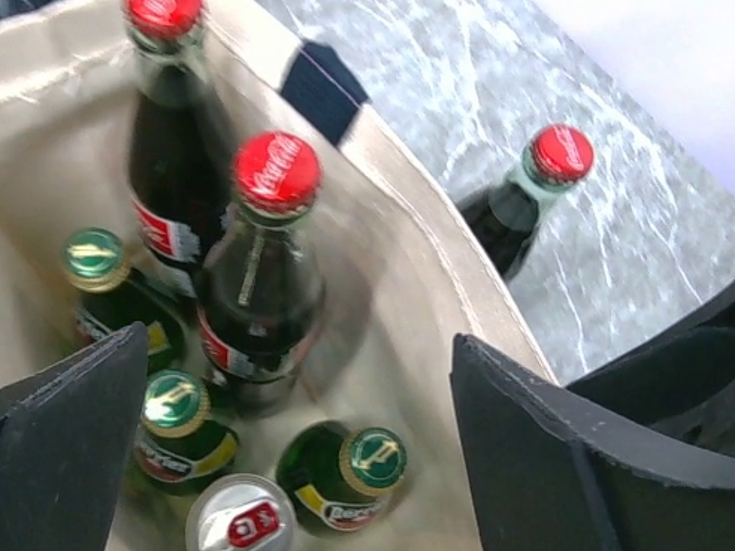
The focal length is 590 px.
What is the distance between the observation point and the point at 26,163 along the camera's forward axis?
0.882ft

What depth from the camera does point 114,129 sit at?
0.963ft

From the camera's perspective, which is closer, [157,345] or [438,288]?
[438,288]

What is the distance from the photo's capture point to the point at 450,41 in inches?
24.17

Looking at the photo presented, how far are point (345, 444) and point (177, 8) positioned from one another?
184mm

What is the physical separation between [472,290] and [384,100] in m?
0.380

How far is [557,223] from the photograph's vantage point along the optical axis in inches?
21.68

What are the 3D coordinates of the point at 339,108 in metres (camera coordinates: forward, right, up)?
(0.232, -0.011, 0.067)

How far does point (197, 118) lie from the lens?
24.5 cm

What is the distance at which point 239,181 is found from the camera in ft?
0.580

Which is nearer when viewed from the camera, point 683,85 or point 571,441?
point 571,441

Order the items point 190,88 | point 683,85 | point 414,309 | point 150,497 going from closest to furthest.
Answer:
point 190,88 < point 414,309 < point 150,497 < point 683,85

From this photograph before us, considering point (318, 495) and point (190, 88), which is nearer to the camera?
point (190, 88)

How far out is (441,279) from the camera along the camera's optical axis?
0.793 feet

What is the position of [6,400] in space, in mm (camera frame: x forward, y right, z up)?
(91, -59, -21)

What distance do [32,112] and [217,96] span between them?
0.259ft

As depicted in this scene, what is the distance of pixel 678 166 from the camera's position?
0.610 metres

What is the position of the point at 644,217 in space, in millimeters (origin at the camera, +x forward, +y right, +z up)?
(575, 263, 55)

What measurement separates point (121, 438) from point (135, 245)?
9.90 inches

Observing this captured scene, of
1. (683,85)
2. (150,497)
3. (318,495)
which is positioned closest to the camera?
(318,495)

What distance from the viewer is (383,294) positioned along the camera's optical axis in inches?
11.36

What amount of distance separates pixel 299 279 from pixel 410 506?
207mm

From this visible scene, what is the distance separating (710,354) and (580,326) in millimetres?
343
